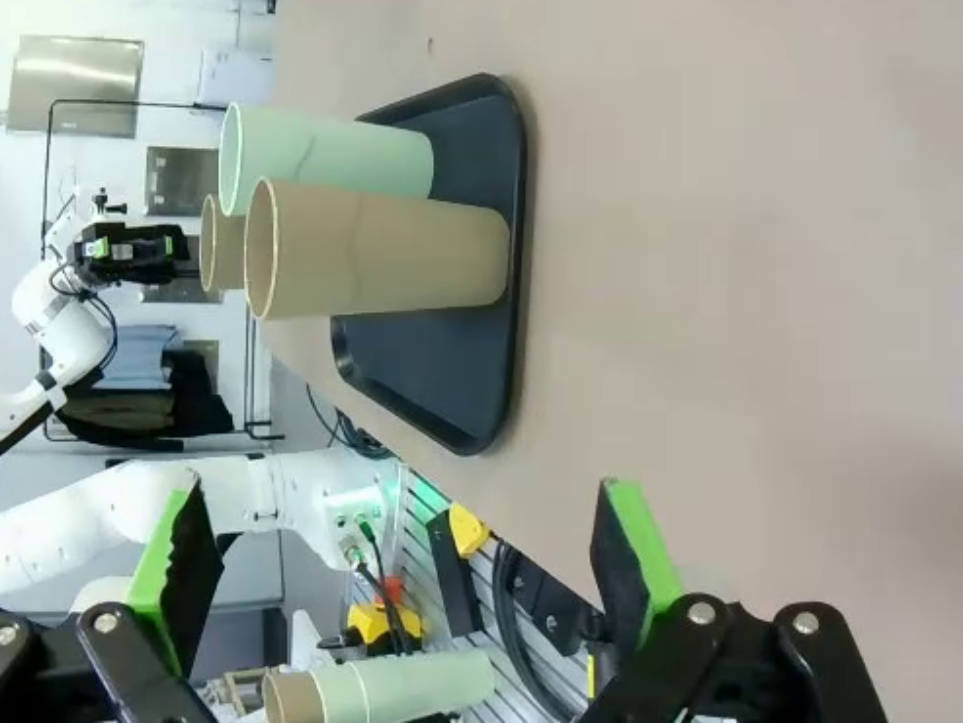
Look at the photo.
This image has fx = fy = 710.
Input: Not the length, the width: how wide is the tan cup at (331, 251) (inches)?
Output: It's about 2.7 inches across.
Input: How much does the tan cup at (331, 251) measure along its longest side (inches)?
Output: It's 6.6 inches long.
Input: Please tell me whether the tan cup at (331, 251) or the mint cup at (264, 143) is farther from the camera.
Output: Farther: the mint cup
